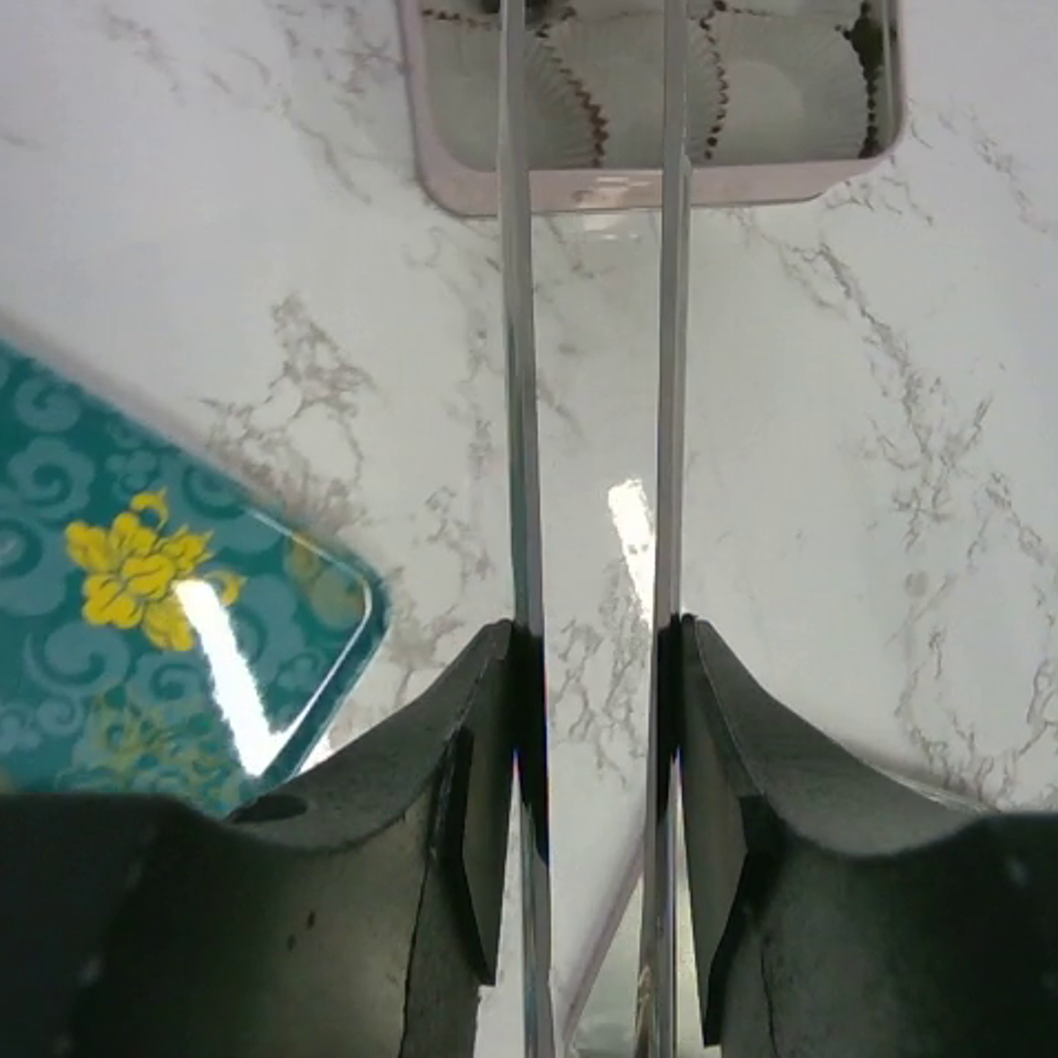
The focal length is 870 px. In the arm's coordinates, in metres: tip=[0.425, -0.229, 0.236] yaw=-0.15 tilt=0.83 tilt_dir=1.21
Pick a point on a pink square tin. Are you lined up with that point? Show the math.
Pink square tin: pixel (638, 195)
Spot straight below the gripper: (481, 538)
Gap right in the image: about 0.060 m
Gap up in the image: about 0.136 m
Image right, in the arm's axes = (cos(yaw), sin(yaw)) = (cos(-0.15), sin(-0.15)) = (0.989, -0.149)
Image up, in the arm's axes = (-sin(yaw), cos(yaw)) = (0.149, 0.989)
Move = gap right * image right + gap up * image up = 0.060 * (0.989, -0.149) + 0.136 * (0.149, 0.989) = (0.080, 0.126) m
New position = tip + move = (0.425, -0.229) + (0.080, 0.126) = (0.505, -0.103) m
Distance to move = sqrt(0.080^2 + 0.126^2) = 0.149 m
Lined up (within 0.02 m)? 0.149 >= 0.02, so no
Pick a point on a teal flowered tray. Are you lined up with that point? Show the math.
Teal flowered tray: pixel (16, 594)
Spot straight below the gripper: (481, 538)
Gap right in the image: about -0.173 m
Gap up in the image: about -0.017 m
Image right, in the arm's axes = (cos(yaw), sin(yaw)) = (cos(-0.15), sin(-0.15)) = (0.989, -0.149)
Image up, in the arm's axes = (-sin(yaw), cos(yaw)) = (0.149, 0.989)
Move = gap right * image right + gap up * image up = -0.173 * (0.989, -0.149) + (-0.017) * (0.149, 0.989) = (-0.174, 0.009) m
New position = tip + move = (0.425, -0.229) + (-0.174, 0.009) = (0.251, -0.220) m
Distance to move = sqrt((-0.174)^2 + 0.009^2) = 0.174 m
Lined up (within 0.02 m)? 0.174 >= 0.02, so no
